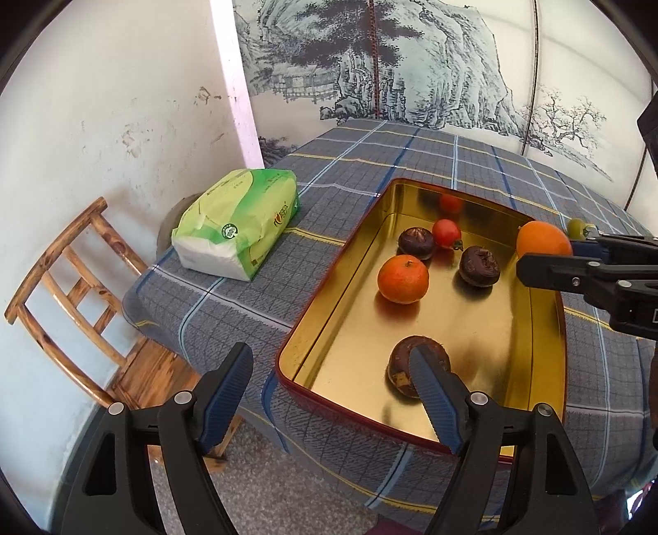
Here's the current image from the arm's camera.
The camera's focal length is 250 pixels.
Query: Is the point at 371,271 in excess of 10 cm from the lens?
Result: yes
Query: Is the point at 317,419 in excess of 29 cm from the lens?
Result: no
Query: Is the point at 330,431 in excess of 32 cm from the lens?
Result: no
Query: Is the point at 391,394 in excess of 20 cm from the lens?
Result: no
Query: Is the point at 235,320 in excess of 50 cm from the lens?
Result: no
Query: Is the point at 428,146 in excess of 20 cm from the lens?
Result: yes
